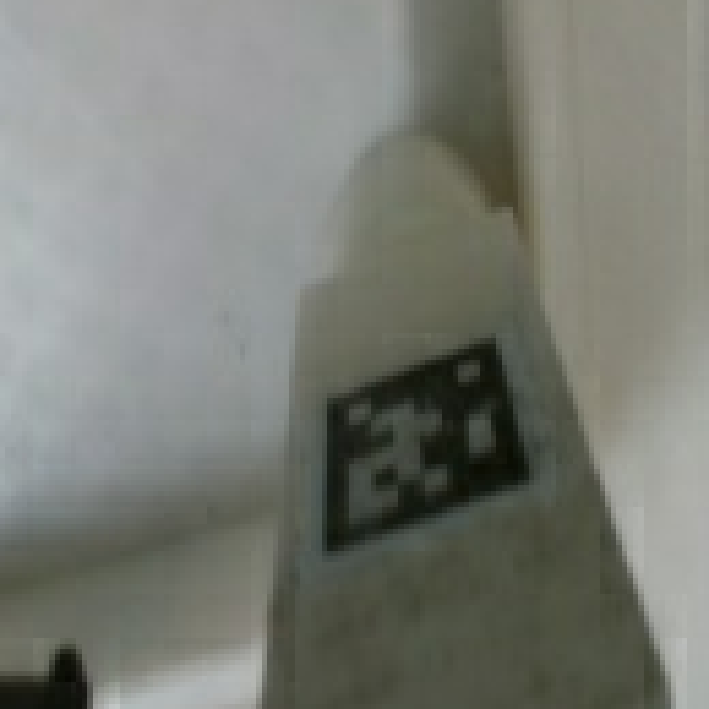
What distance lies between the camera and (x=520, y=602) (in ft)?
0.24

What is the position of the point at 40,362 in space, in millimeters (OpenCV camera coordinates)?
(-55, 1, 153)

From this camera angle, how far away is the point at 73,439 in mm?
156

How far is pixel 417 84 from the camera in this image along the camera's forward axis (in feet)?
0.47

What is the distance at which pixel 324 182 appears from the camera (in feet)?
0.48

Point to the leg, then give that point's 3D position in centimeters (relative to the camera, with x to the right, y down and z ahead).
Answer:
(439,499), at (0.8, 0.8, 8.5)

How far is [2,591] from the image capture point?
0.531ft

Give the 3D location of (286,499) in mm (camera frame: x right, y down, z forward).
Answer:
(-7, 9, 94)

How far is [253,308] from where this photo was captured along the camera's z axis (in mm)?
152

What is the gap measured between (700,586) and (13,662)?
112 mm

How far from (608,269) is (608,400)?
1.2 centimetres

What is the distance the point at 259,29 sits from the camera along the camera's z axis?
0.14 m

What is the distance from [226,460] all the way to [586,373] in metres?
0.07

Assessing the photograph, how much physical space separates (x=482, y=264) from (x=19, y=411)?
0.09 metres

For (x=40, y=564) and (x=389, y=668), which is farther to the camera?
(x=40, y=564)

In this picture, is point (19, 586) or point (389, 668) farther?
point (19, 586)

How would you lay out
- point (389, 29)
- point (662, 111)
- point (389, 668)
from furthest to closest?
point (389, 29) → point (662, 111) → point (389, 668)

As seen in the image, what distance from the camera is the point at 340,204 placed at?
147 millimetres
